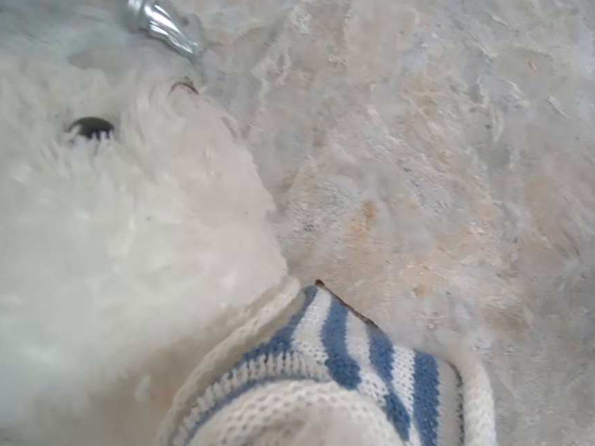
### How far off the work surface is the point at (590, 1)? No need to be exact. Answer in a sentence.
Its height is 0 inches.

